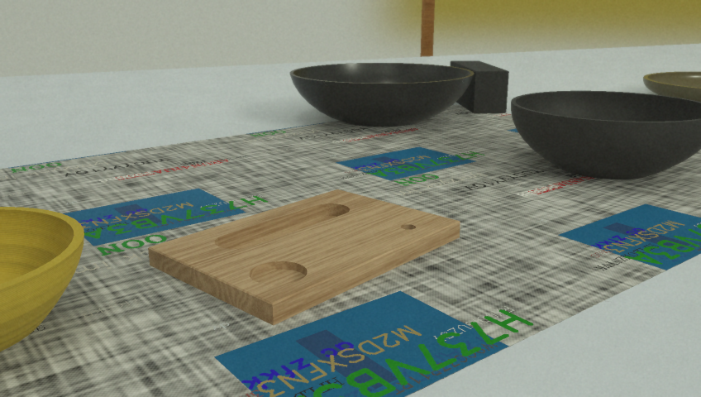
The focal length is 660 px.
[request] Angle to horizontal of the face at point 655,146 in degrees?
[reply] approximately 66°
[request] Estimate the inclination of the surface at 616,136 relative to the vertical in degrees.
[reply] approximately 13°
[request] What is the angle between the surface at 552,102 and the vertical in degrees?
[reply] approximately 11°
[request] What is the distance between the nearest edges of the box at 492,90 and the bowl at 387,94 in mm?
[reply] approximately 12 mm
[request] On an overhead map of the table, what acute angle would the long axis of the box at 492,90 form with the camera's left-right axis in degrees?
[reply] approximately 85°
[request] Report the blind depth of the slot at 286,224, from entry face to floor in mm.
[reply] approximately 6 mm
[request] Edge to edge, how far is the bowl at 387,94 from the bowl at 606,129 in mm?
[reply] approximately 77 mm
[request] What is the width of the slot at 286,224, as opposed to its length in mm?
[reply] approximately 19 mm
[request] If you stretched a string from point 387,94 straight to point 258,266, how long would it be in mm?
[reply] approximately 277 mm
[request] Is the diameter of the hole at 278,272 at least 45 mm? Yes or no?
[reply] no
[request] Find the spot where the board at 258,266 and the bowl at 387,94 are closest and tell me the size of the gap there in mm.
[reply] approximately 170 mm
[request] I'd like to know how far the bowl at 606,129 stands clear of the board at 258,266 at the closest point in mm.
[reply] approximately 110 mm
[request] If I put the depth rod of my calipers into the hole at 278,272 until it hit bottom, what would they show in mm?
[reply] approximately 3 mm
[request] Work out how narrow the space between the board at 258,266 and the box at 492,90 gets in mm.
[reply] approximately 294 mm
